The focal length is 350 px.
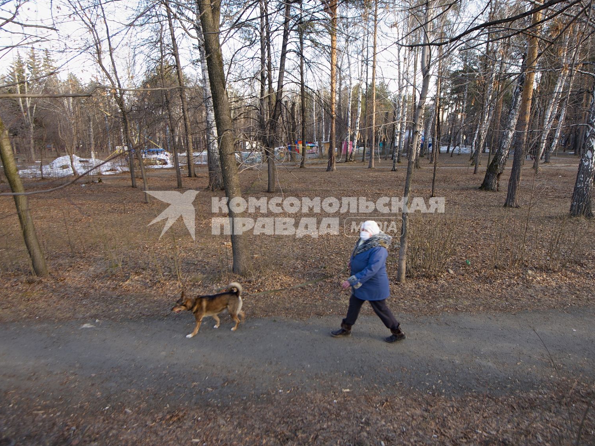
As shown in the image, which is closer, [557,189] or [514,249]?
[514,249]

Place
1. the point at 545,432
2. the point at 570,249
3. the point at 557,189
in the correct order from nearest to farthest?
1. the point at 545,432
2. the point at 570,249
3. the point at 557,189

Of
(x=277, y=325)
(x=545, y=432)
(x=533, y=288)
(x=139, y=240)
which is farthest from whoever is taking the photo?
(x=139, y=240)

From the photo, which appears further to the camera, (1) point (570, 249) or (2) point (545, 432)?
(1) point (570, 249)

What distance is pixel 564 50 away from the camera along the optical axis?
757cm

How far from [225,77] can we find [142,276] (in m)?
4.26

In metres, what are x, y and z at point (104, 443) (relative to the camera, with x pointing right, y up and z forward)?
(-1.68, -1.92, 3.10)

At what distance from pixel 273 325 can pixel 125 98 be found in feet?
47.0

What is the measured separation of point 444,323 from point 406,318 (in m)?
0.52

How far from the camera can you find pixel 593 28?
7168 mm

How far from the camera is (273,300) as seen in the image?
6040 millimetres

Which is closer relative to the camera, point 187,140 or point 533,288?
point 533,288

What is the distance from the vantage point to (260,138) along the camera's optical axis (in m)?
8.93

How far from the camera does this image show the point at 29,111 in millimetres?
33293

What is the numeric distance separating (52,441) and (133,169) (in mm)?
20628

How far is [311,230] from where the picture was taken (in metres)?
10.6

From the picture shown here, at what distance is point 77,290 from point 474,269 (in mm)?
7680

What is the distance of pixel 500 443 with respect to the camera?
301 centimetres

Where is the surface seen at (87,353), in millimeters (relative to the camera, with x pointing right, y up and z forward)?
(-2706, -1684, 4569)

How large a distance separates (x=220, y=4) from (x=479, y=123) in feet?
60.0

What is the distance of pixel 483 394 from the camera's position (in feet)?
12.0

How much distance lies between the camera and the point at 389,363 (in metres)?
4.20

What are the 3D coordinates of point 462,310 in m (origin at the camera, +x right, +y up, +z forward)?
(2.53, -1.34, 5.50)
